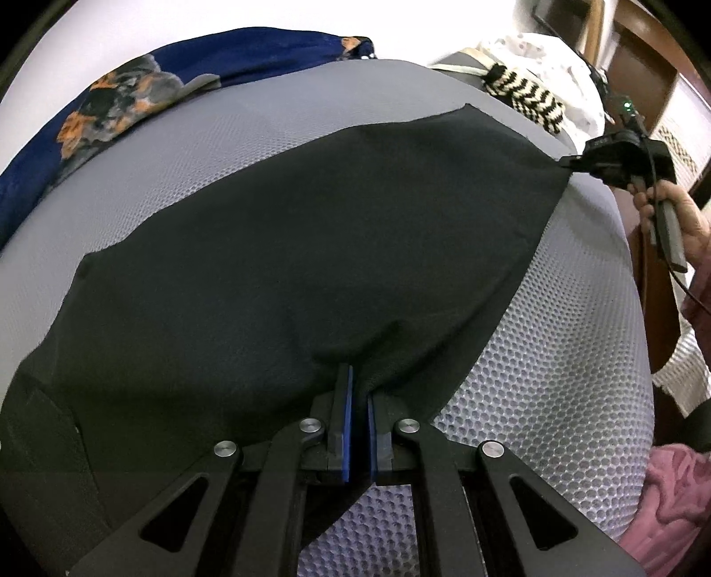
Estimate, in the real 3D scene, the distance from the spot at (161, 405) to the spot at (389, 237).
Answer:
15.9 cm
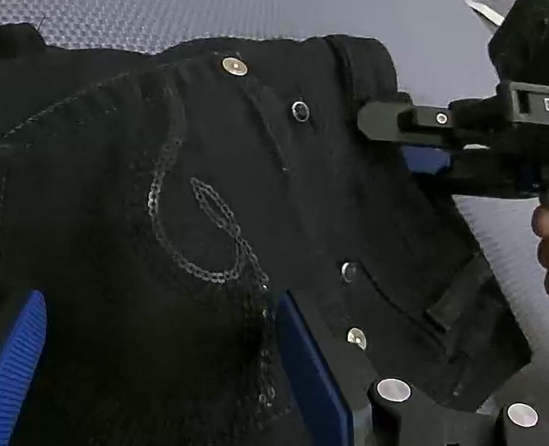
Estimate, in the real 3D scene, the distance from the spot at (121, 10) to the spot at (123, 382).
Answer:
21.9 cm
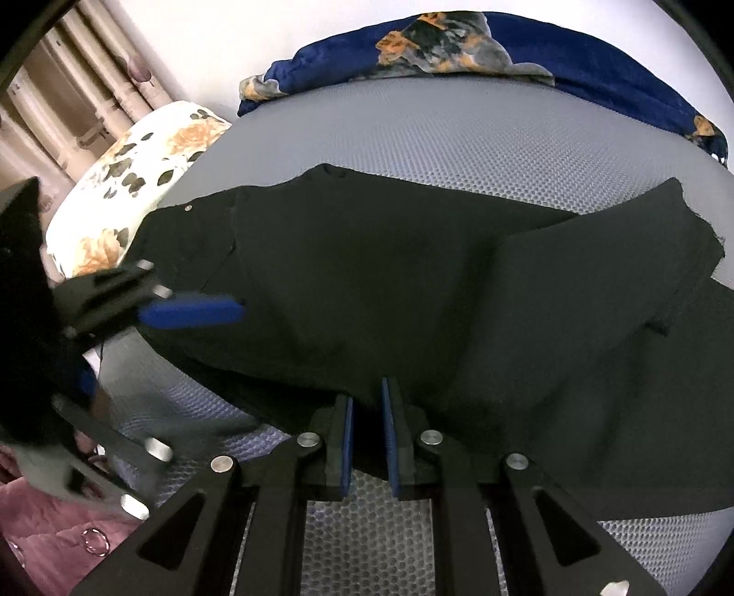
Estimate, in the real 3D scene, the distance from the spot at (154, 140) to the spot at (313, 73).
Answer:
46.0 cm
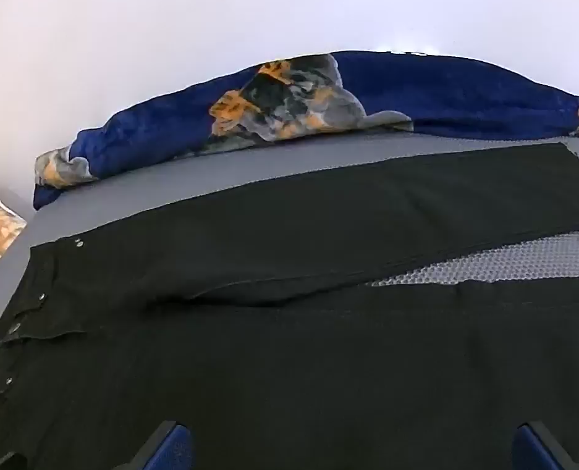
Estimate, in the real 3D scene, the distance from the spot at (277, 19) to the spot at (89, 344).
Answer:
51.9 cm
